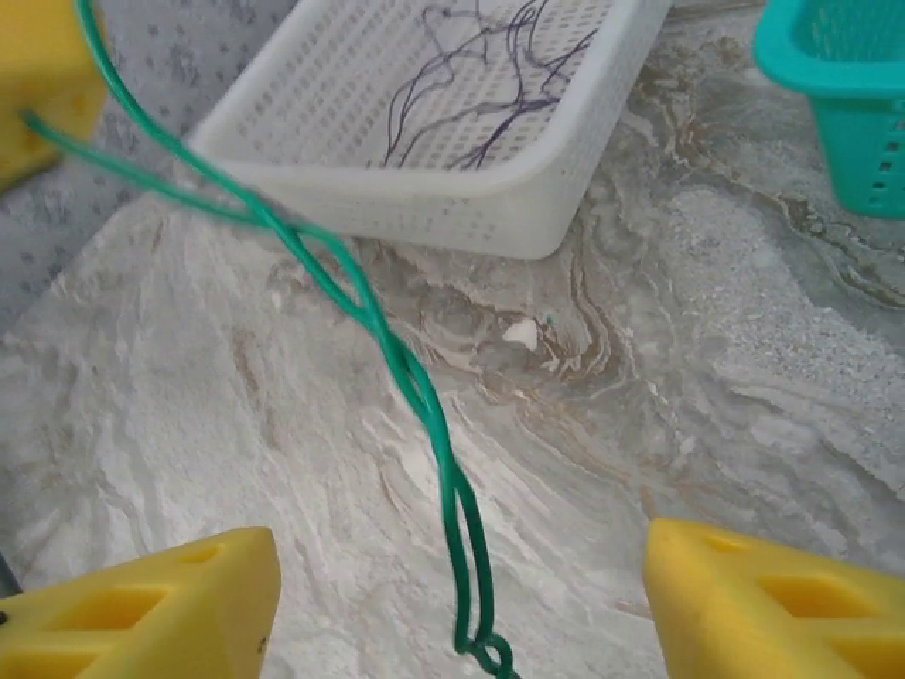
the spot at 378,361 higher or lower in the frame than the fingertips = higher
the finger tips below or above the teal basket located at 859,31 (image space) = below
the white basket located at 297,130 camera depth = 0.399 m
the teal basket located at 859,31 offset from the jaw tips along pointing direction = 0.220 m
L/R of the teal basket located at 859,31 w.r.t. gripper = right
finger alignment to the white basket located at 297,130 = 0.114 m to the left, then 0.039 m up
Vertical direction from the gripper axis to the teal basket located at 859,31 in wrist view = up
